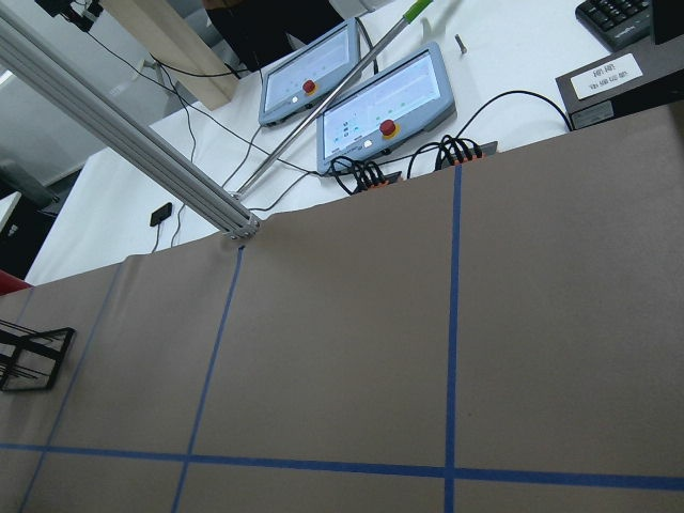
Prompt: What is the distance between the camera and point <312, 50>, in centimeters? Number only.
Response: 128.3

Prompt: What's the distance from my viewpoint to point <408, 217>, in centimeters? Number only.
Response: 69.3

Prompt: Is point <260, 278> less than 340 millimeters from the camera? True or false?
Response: false

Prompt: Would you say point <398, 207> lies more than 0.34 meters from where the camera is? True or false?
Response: true

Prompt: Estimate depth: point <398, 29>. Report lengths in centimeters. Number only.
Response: 106.5

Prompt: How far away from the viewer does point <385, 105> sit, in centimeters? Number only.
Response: 98.4

